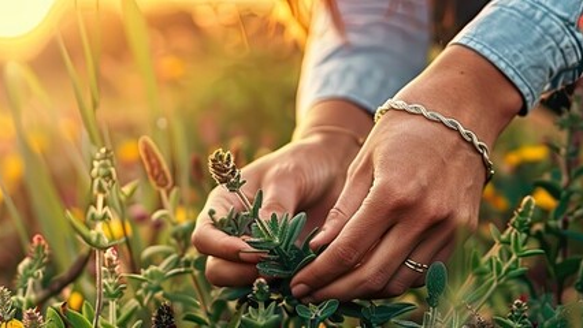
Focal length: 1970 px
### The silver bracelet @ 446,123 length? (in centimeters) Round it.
It's 6 centimeters long.

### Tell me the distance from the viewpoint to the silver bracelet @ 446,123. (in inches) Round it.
Approximately 39 inches.

